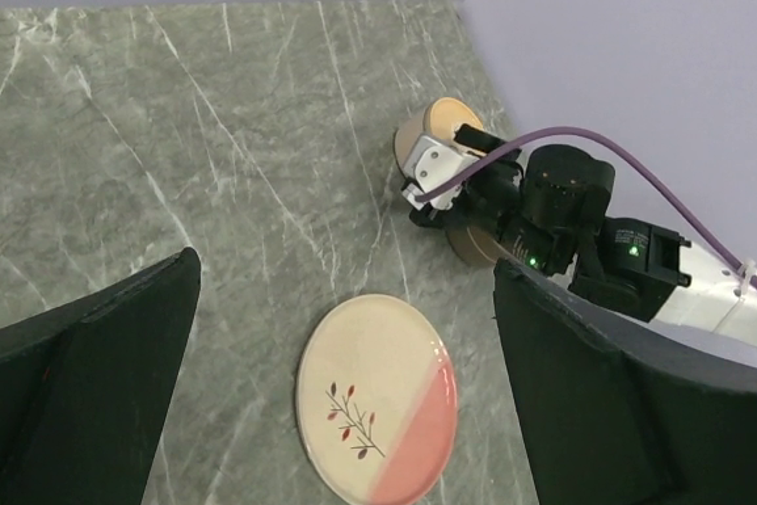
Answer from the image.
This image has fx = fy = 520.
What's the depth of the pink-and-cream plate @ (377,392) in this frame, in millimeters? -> 525 millimeters
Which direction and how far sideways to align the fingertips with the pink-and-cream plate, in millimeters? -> 16 millimeters to the right
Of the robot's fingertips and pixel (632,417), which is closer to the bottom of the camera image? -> pixel (632,417)
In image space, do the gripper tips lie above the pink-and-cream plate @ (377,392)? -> yes
